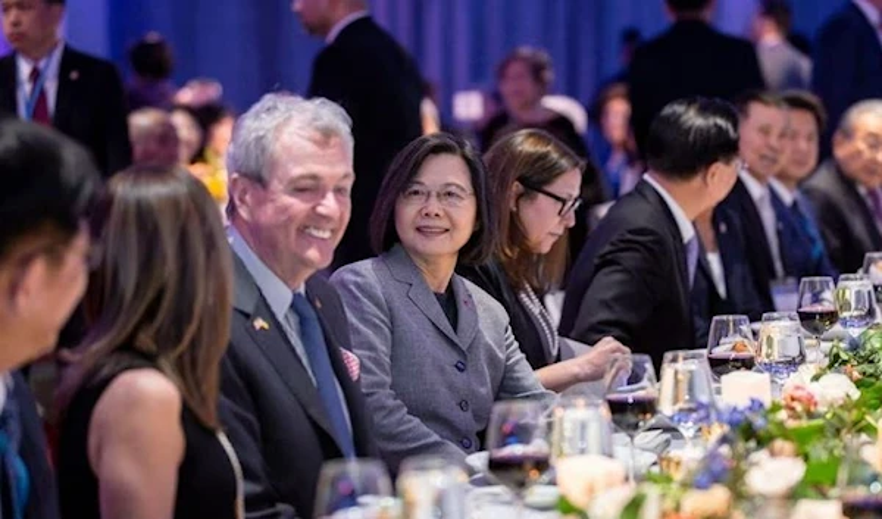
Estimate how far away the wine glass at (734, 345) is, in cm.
592.2
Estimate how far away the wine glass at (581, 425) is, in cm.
391.1
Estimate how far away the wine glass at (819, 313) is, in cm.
672.4
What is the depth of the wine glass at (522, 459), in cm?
388.7
